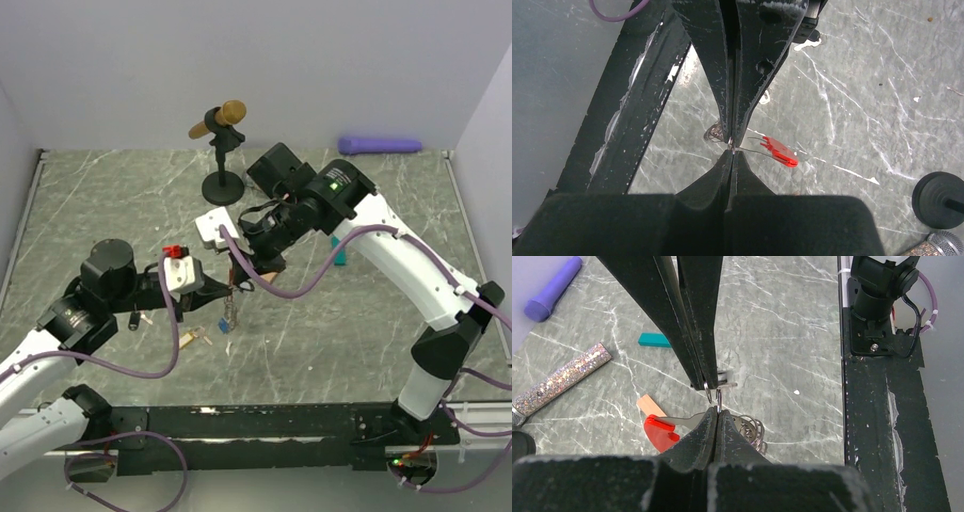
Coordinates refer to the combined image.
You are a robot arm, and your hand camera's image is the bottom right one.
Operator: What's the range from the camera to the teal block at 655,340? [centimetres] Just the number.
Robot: 51.7
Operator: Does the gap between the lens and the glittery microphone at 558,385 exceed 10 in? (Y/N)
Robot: Y
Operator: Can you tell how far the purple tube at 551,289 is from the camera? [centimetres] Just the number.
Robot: 62.1
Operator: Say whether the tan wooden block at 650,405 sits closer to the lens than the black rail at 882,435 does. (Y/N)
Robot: N
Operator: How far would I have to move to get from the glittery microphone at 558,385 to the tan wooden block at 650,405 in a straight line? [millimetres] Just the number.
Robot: 194
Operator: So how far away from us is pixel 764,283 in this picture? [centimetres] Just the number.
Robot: 57.9
